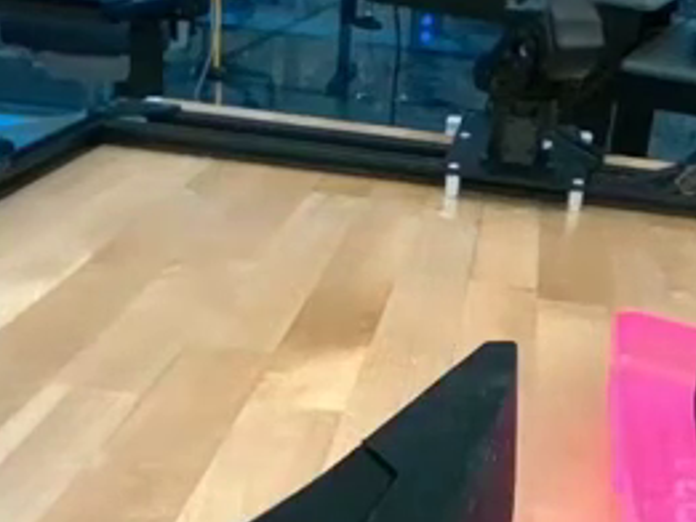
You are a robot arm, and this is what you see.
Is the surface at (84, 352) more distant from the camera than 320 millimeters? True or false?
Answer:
True.
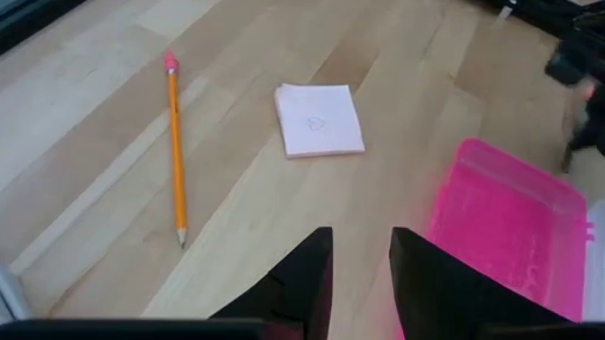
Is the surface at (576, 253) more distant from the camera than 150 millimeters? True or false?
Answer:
True.
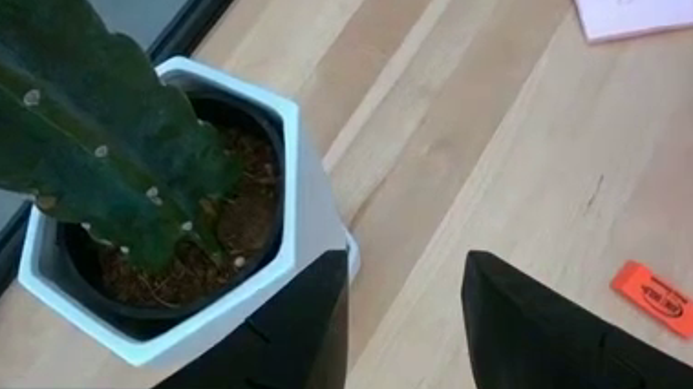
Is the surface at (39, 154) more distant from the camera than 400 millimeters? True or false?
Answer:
False.
